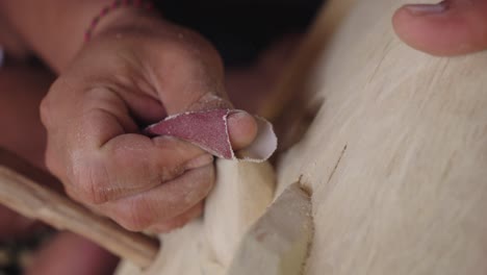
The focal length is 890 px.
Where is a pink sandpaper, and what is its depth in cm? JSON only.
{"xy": [215, 133], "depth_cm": 46.4}
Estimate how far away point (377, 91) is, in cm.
44.3
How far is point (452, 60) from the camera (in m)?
0.42
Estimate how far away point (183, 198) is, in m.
0.50
